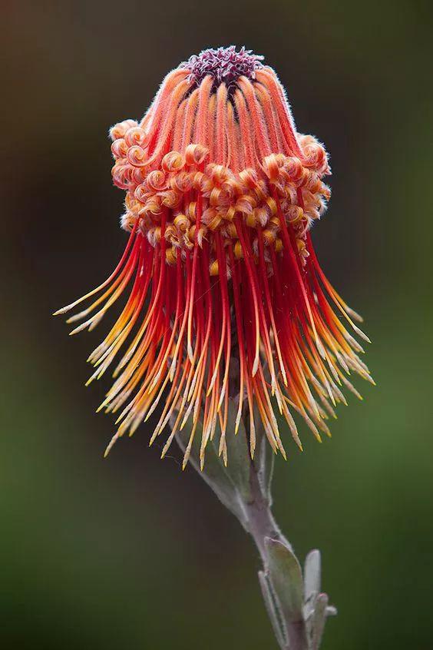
How far does the fuzzy flower crown lie from the point of view of this shot? No need to be exact. Don't use digits. twenty-nine centimetres
What distance is the green leaf @ (285, 579) from the camera at? No need to be exact. Don't use digits. thirty centimetres
how far apart pixel (238, 505) and the fuzzy flower crown @ (220, 265)
No need to be exact. Don't use digits. six centimetres
Give me the range from the camera to the dark purple flower center. No need to be exact. Don't use digits. thirty centimetres
Measure how far the green leaf @ (285, 579) and the dark purple flower center @ (223, 65) are from each other. No need to be exact. Don't use digits. thirteen centimetres
